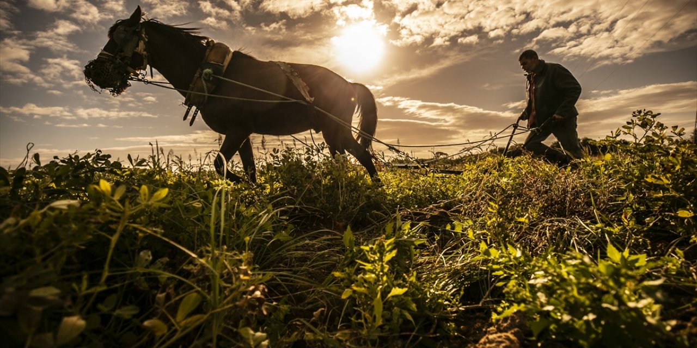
Query: Okay, and how long is the horse? Reply in plain English.
Result: Somewhere around 263 centimetres.
Query: What's the depth to the horse? Reply in plain English.
Result: I'd say 340 centimetres.
